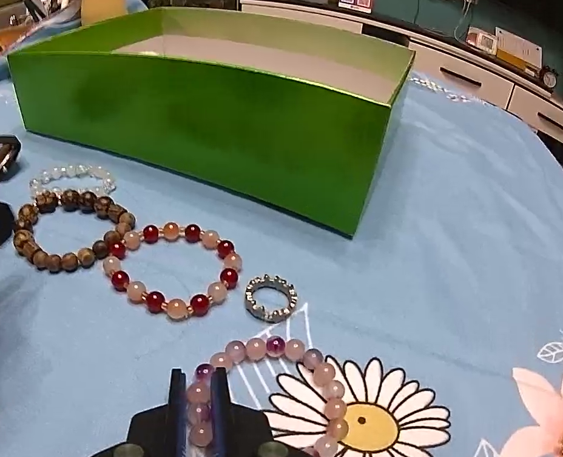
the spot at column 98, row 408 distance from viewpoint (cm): 10.7
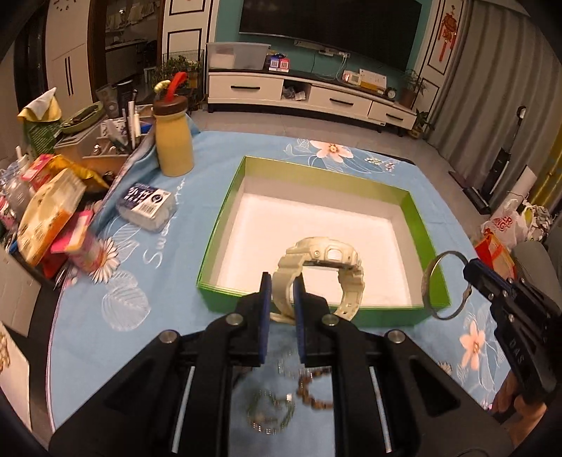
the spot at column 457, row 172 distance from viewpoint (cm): 177.7
